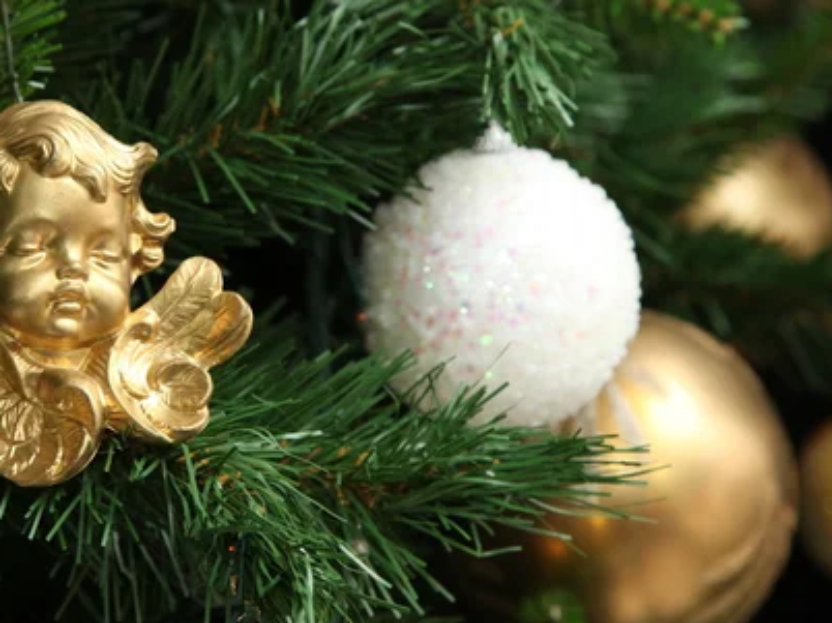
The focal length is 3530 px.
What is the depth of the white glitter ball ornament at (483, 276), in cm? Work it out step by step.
Edge pixels: (493, 124), (493, 418)
True span ≈ 8.1 cm
Apparent span = 418 - 124 = 294 px
Distance from the camera = focal length × true span / apparent span = 3530 × 8.1 / 294 = 97.3 cm
